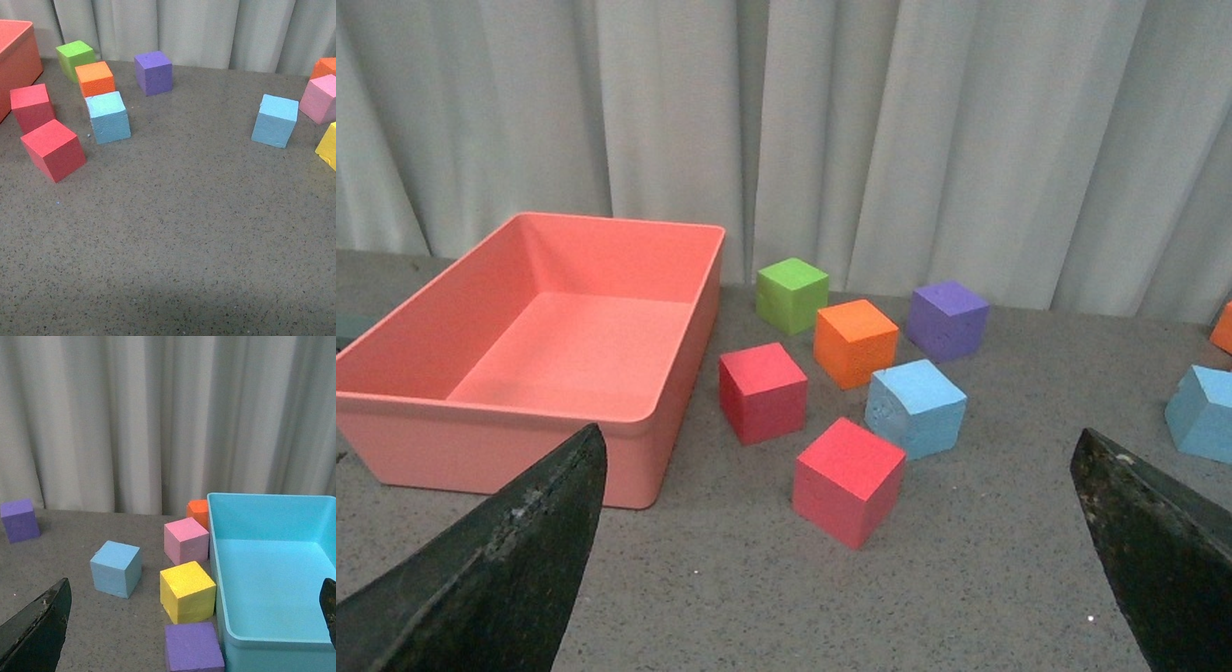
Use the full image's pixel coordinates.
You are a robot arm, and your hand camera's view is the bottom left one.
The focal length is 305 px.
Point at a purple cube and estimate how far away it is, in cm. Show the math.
Location: (194, 657)
Opposite edges: (166, 662), (223, 658)
Size in the image = sqrt((223 - 166)^2 + (662 - 658)^2) = 57 px
Real size ≈ 6.0 cm
Distance from the camera = focal length * real size / size in the image = 305 * 6.0 / 57 = 32.1 cm
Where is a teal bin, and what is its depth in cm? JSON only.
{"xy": [286, 588], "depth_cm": 49.7}
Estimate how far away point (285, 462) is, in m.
0.692
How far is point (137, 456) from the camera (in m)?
0.647
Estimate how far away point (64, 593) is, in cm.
9.4
